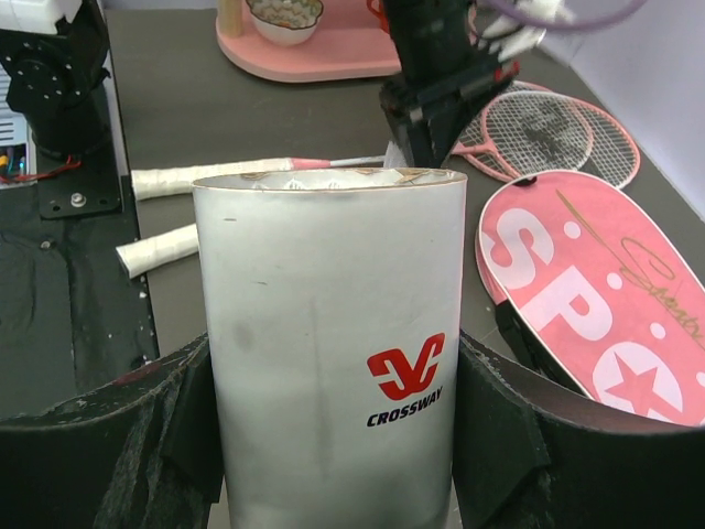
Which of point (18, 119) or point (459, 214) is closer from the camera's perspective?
point (459, 214)

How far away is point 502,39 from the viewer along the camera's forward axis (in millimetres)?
335

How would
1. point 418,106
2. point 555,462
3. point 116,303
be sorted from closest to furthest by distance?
point 555,462, point 418,106, point 116,303

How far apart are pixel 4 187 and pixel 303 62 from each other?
360mm

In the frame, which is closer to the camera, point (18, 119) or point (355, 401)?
point (355, 401)

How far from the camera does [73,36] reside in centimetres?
33.8

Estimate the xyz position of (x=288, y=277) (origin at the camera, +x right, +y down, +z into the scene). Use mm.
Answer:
(-12, 2, 78)

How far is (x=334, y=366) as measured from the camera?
83mm

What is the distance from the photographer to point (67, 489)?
0.192 feet

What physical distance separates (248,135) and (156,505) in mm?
479

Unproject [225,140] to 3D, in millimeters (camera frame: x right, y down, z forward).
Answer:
(-147, -147, 497)

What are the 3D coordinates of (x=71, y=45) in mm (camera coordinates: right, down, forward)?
(-220, -174, 334)

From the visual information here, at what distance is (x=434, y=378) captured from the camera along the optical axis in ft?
0.31

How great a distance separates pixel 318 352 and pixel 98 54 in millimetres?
425

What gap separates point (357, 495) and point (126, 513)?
0.04 metres

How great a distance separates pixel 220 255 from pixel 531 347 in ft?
1.32

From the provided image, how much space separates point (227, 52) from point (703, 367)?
0.66m

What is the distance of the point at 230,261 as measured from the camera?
8.2 cm

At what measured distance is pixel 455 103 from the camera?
1.120ft

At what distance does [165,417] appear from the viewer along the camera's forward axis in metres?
0.09

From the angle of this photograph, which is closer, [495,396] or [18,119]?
[495,396]

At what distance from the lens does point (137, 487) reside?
75 mm

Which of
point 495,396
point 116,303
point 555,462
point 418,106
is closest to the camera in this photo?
point 555,462
